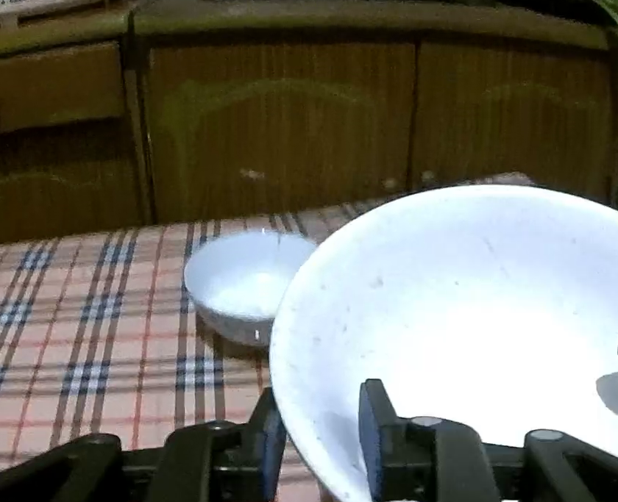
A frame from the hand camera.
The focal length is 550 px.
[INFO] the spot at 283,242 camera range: 499 mm
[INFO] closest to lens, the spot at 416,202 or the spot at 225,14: the spot at 416,202
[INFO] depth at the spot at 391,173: 781 mm
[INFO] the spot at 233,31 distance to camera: 660 mm
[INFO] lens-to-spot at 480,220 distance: 200 mm
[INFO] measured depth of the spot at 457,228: 200 mm
